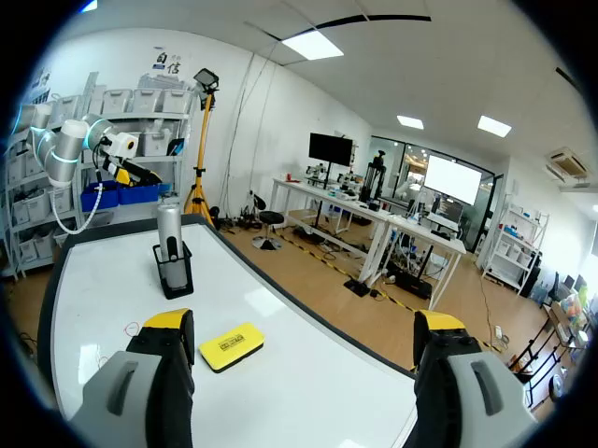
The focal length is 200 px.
Has pixel column 168, row 181 got more than 10 feet of space between it and the camera? No.
Has pixel column 165, row 258 got more than 2.3 feet of space between it and the camera? No.
Has pixel column 373, row 151 got more than 31 feet of space between it and the camera? No.
Has pixel column 292, row 97 got more than 20 feet of space between it and the camera? No.
Has pixel column 288, row 121 got more than 6 feet of space between it and the camera? Yes.
Has pixel column 387, row 271 got more than 3.3 feet of space between it and the camera? Yes.
I want to know how far pixel column 446, row 95 is from the camera. Roughly is fine. 6 feet.
How far is pixel column 292, row 97 to pixel column 165, row 258? Roughly is fine. 11 feet.
